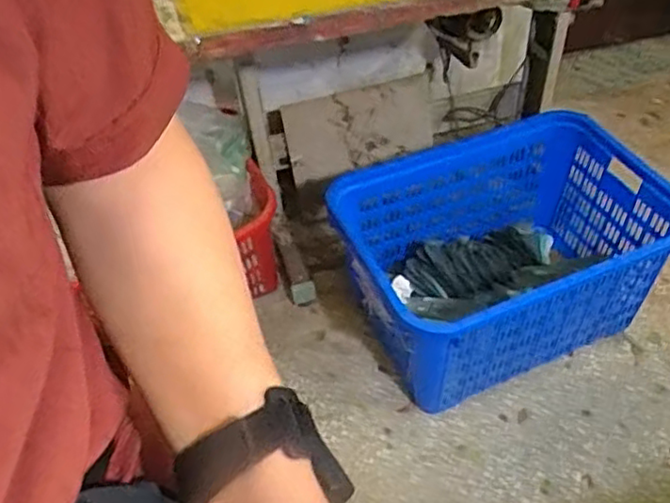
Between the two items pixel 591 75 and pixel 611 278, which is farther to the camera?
pixel 591 75

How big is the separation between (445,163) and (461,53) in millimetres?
340

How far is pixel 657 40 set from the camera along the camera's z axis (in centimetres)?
191.1

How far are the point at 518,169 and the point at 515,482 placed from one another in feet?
2.262

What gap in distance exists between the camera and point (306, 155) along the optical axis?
1.632 m

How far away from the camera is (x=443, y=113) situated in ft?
5.388

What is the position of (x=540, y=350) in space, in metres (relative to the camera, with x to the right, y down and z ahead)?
(0.423, 0.204, 1.315)

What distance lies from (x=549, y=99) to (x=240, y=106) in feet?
4.168

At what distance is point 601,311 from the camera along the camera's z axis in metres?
1.297

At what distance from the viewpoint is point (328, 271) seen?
5.083 ft

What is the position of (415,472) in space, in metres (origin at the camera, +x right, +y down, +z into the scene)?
(0.156, 0.426, 1.247)

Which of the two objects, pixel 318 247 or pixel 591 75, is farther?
pixel 591 75

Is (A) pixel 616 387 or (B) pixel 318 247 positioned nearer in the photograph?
(A) pixel 616 387

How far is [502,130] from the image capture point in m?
1.342

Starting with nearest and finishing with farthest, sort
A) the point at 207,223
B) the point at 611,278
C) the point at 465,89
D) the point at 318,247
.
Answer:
the point at 207,223 < the point at 611,278 < the point at 318,247 < the point at 465,89

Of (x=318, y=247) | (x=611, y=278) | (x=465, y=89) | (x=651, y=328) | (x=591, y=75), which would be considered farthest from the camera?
(x=591, y=75)

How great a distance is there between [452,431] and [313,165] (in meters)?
0.722

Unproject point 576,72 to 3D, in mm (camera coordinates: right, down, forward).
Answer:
(788, -586, 2081)

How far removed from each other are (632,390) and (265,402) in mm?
1215

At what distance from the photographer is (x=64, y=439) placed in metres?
0.253

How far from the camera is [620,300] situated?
51.09 inches

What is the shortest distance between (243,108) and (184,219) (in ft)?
3.820

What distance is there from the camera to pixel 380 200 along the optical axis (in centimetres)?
143.3
